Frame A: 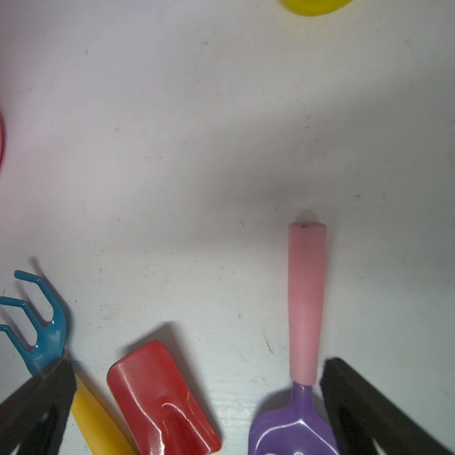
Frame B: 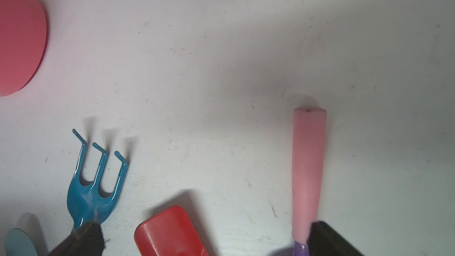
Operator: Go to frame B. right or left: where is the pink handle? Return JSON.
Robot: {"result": "right"}
